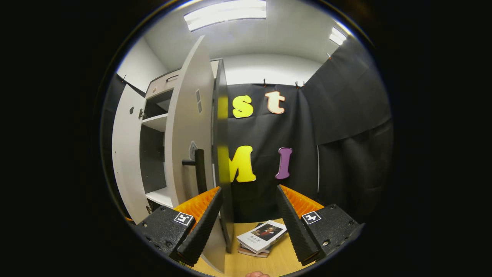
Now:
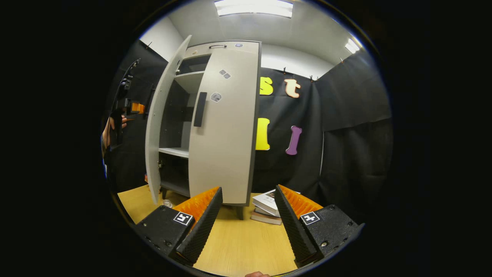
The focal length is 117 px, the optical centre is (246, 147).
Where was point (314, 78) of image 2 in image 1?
[300, 84]
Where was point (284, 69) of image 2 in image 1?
[264, 81]
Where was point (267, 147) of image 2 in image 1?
[253, 178]
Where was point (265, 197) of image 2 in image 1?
[250, 235]
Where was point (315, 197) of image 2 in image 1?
hidden
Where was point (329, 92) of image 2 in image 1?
[319, 97]
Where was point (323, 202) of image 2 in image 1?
hidden
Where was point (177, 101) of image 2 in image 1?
[151, 144]
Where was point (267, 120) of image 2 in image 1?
[250, 148]
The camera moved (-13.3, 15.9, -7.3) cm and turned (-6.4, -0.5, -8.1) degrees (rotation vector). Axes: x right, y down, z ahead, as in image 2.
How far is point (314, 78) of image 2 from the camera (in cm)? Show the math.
Match in image 1: (300, 84)
Lens distortion: too large to triangulate
Depth by eye ≈ 95.0 cm
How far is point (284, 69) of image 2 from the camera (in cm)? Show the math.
Match in image 1: (264, 81)
Lens distortion: too large to triangulate
Depth by eye ≈ 92.4 cm
